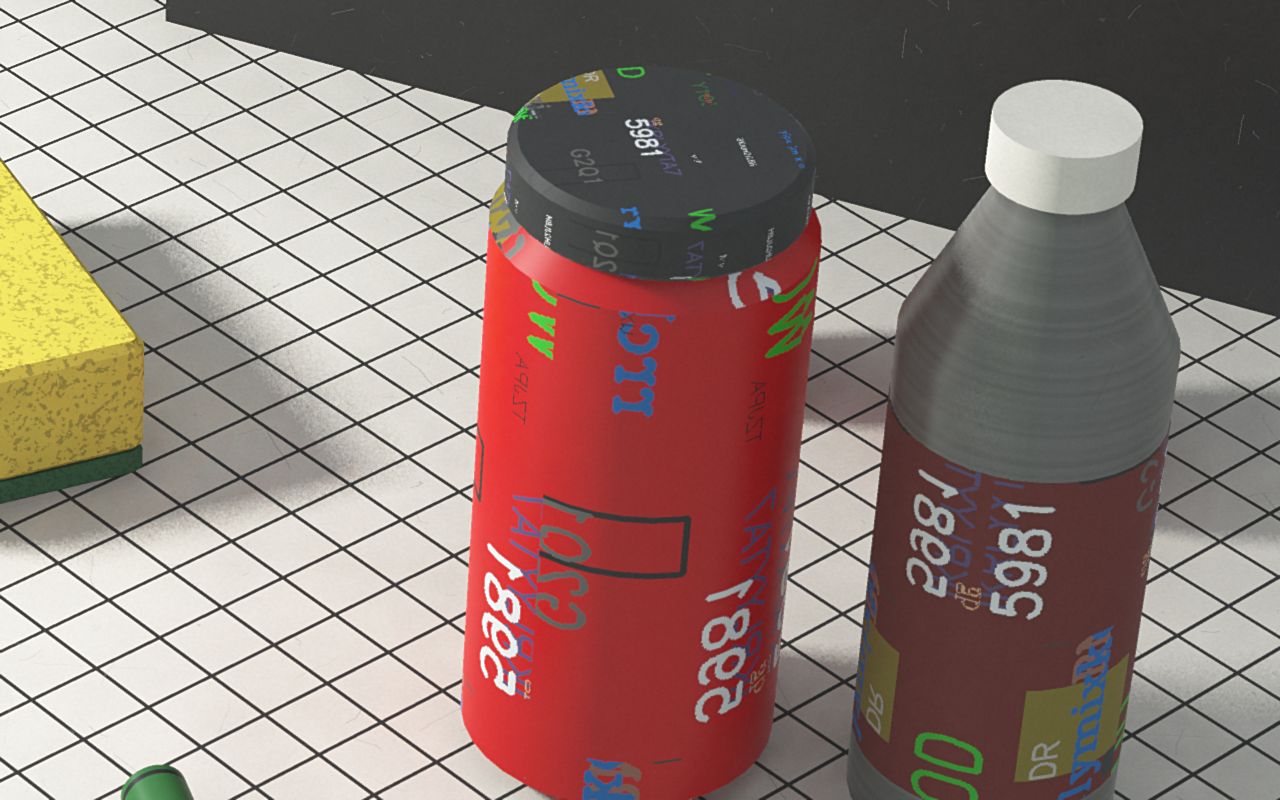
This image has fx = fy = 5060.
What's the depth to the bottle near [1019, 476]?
Roughly 101.7 centimeters.
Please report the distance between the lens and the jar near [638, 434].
Roughly 102.0 centimeters.
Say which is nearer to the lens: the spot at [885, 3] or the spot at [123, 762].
The spot at [123, 762].
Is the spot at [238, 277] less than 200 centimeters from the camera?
Yes.
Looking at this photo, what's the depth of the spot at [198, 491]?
Roughly 116.9 centimeters.
